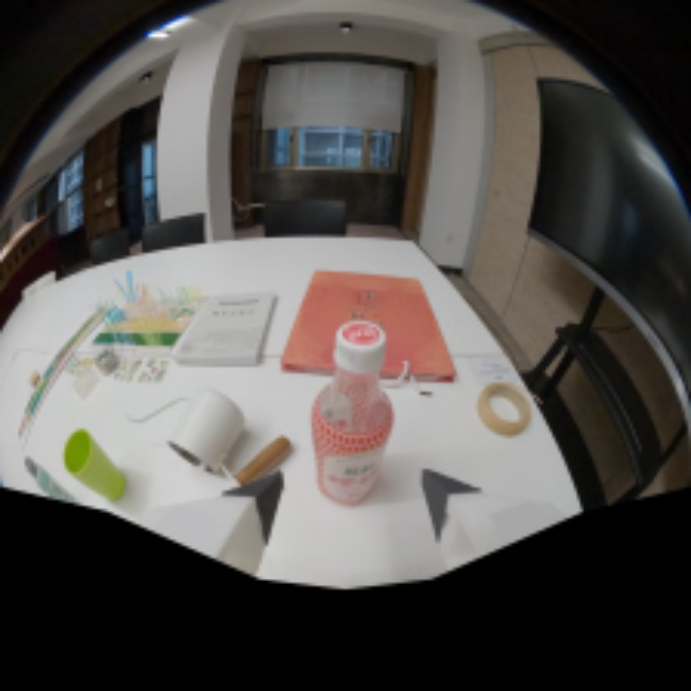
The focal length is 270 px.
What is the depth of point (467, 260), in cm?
251.4
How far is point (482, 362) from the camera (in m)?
0.48
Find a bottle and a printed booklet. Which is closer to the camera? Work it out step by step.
Bottle: pixel (350, 421), depth: about 17.5 cm
Printed booklet: pixel (226, 328), depth: about 49.9 cm
Depths: 17.5 < 49.9
Answer: bottle
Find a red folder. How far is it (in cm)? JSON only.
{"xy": [405, 322], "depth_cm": 54.4}
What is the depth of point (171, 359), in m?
0.44
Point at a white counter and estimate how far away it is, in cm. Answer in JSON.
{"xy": [464, 417], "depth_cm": 38.2}
